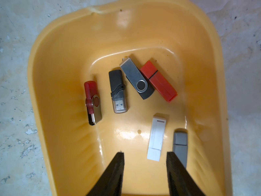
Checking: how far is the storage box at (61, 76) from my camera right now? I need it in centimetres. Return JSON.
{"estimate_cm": 12.8}
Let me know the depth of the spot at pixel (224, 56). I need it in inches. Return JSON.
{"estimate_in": 4.9}
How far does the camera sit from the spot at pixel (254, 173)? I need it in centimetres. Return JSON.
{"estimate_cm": 13.1}
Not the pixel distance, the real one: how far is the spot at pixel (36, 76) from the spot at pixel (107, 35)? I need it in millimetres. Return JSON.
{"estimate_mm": 74}
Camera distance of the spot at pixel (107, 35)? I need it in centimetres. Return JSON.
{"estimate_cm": 11.4}
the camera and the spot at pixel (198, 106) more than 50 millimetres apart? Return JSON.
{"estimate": true}
